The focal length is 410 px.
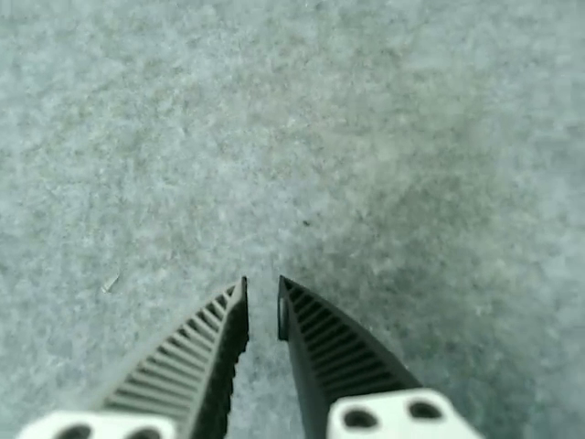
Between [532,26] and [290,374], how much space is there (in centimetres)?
19.8

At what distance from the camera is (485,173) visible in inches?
6.96

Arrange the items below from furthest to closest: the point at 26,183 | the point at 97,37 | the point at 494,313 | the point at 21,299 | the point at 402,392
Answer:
the point at 97,37, the point at 26,183, the point at 21,299, the point at 494,313, the point at 402,392

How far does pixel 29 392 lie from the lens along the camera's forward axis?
0.17 meters

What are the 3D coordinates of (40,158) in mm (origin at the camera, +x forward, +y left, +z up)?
(206, 124, 30)

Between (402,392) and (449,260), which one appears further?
(449,260)

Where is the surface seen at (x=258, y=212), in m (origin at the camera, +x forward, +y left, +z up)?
(0.182, 0.014, 0.003)

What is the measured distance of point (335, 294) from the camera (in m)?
0.17

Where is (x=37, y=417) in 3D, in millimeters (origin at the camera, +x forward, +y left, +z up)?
(162, 99, -78)

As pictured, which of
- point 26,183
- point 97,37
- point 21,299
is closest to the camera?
point 21,299

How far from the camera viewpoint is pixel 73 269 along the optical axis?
0.18 metres

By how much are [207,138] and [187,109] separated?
0.02 metres

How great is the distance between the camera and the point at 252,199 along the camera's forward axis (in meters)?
0.18

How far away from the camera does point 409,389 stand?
0.264 ft

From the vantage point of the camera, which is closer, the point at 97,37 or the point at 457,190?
the point at 457,190

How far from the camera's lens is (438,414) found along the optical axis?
0.07m

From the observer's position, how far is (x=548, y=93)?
187 mm

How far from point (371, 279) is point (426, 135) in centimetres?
7.1

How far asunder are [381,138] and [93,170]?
0.452 ft

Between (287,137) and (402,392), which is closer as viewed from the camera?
(402,392)

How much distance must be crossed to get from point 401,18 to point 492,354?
0.16 metres

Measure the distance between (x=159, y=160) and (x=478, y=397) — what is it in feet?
0.55

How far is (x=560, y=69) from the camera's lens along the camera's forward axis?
0.19 metres
